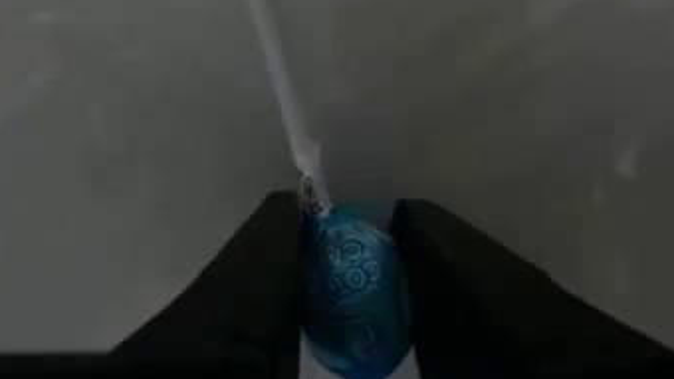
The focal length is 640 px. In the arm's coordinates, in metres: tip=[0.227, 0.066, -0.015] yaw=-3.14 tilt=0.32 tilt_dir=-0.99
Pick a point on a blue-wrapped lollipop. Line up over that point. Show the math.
Blue-wrapped lollipop: at (357, 320)
Going straight down, the gripper lands at: (362, 230)
Gap right in the image ≈ 0.001 m
Gap up in the image ≈ -0.007 m
Image right, in the arm's axes = (cos(yaw), sin(yaw)) = (cos(-3.14), sin(-3.14)) = (-1.000, -0.002)
Image up, in the arm's axes = (-sin(yaw), cos(yaw)) = (0.002, -1.000)
Move = gap right · image right + gap up · image up = 0.001 · (-1.000, -0.002) + (-0.007) · (0.002, -1.000) = (-0.001, 0.007) m
New position = tip + move = (0.227, 0.066) + (-0.001, 0.007) = (0.226, 0.073) m
Distance to move = √((-0.001)² + 0.007²) = 0.007 m
Already lined up (within 0.02 m)? 0.007 < 0.02, so yes
